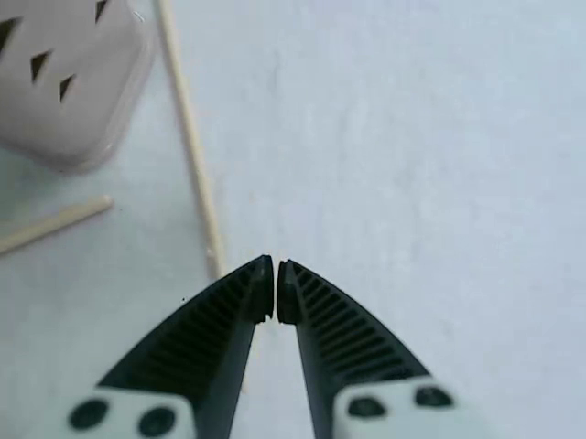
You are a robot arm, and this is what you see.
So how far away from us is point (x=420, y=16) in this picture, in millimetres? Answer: Roughly 197 millimetres.
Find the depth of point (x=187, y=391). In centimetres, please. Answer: About 8.0 centimetres from the camera.
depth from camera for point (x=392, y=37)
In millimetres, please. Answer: The camera is 194 millimetres from point (x=392, y=37).
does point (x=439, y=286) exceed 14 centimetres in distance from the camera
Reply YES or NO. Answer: YES.
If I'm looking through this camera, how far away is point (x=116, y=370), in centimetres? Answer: 8.4 centimetres from the camera.
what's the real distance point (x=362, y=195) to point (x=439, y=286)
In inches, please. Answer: It comes to 2.1 inches.
